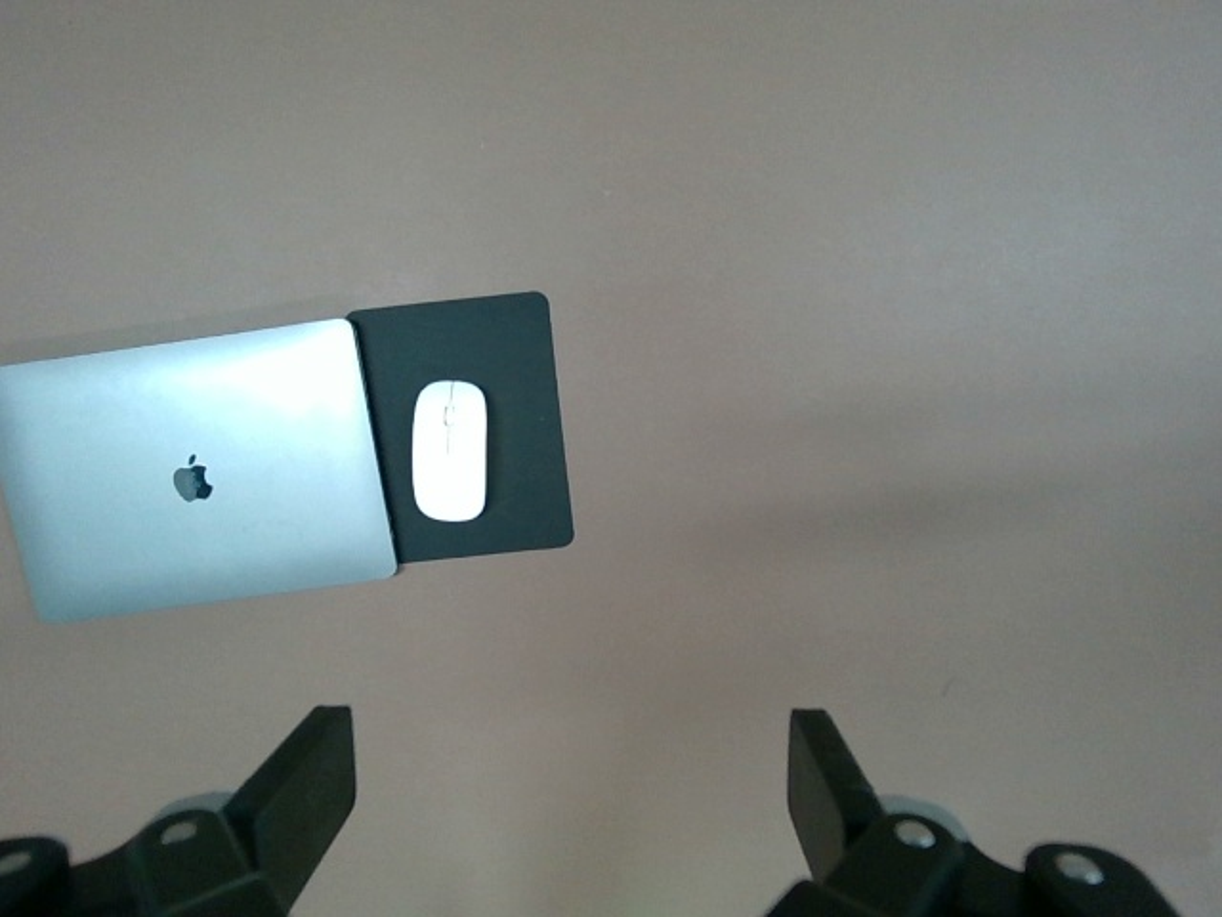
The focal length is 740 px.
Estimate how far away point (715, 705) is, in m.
0.638
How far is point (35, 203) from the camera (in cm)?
56.5
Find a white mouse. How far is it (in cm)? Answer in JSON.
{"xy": [451, 409], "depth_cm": 57.9}
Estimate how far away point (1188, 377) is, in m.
0.606
